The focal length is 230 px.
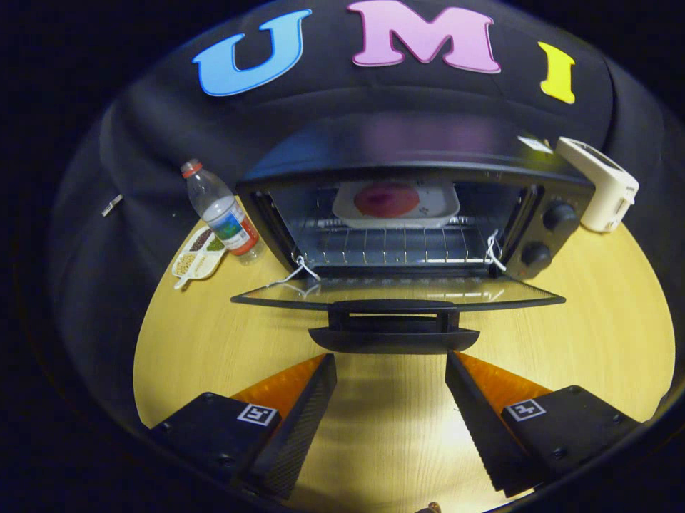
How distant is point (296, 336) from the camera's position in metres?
0.26

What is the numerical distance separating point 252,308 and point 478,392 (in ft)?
0.94

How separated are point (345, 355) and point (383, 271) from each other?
12.1cm

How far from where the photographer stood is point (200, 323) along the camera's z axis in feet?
0.96

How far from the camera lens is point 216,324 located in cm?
28.8

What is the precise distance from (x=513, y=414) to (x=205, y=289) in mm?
415

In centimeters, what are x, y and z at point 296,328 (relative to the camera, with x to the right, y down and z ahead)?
(-5.9, 9.7, 26.2)

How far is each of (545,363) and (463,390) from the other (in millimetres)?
198

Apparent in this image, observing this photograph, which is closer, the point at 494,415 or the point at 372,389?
the point at 494,415

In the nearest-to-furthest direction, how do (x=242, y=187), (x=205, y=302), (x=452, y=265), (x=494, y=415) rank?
(x=494, y=415) < (x=242, y=187) < (x=452, y=265) < (x=205, y=302)

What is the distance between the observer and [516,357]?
0.18 meters

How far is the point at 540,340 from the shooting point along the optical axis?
0.18 metres

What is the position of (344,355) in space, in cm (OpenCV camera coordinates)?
(-0.3, 12.4, 23.2)

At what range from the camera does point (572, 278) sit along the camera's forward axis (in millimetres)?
209

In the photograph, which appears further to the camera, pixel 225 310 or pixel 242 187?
pixel 225 310

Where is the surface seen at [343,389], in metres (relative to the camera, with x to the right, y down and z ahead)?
(-0.007, 0.162, 0.207)

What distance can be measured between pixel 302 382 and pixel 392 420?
153mm

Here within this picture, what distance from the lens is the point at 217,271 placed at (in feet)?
1.17

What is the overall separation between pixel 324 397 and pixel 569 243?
1.422ft

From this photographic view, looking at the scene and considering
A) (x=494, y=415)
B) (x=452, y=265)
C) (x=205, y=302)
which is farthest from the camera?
(x=205, y=302)

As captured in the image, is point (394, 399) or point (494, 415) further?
point (394, 399)

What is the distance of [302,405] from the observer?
8.1 centimetres

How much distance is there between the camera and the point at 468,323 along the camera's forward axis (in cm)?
22.1
